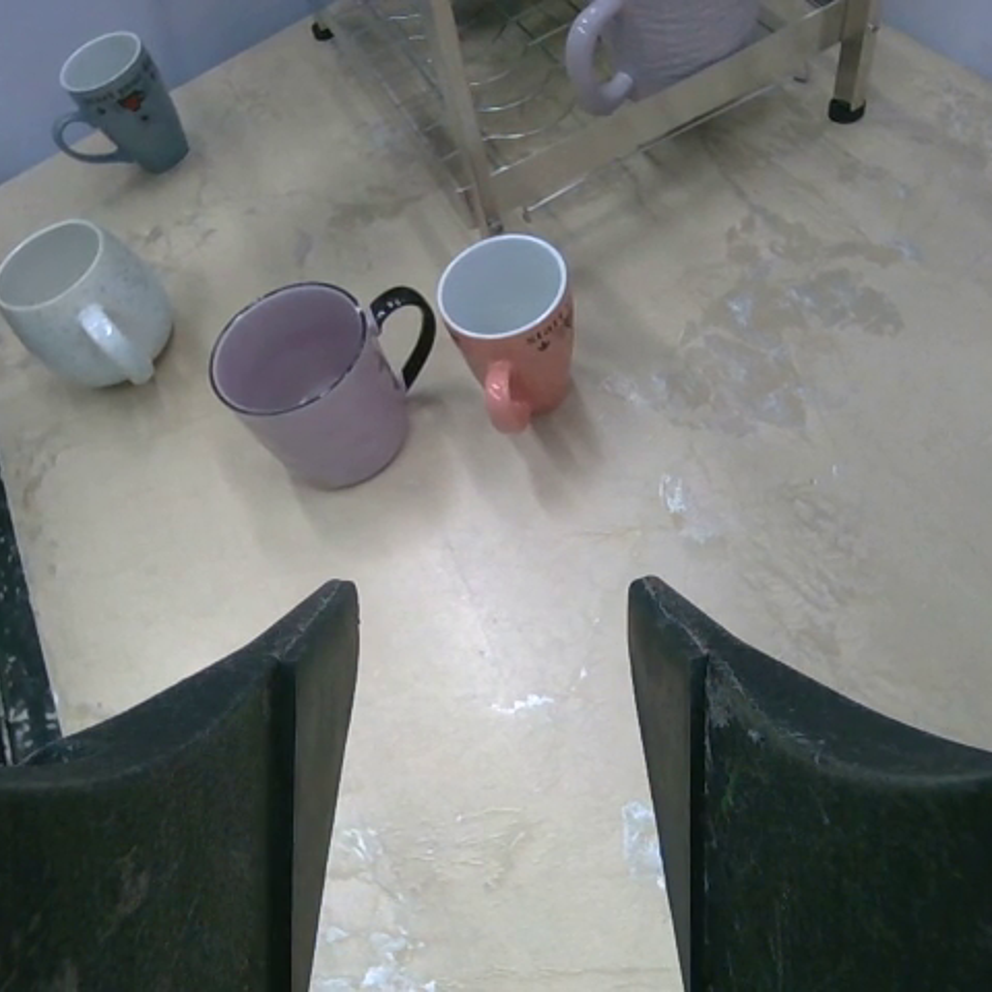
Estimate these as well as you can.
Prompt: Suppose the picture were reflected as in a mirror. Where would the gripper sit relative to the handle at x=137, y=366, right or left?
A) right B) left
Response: B

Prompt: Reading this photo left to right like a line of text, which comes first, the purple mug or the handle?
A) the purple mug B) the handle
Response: B

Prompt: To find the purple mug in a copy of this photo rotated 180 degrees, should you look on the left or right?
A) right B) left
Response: A

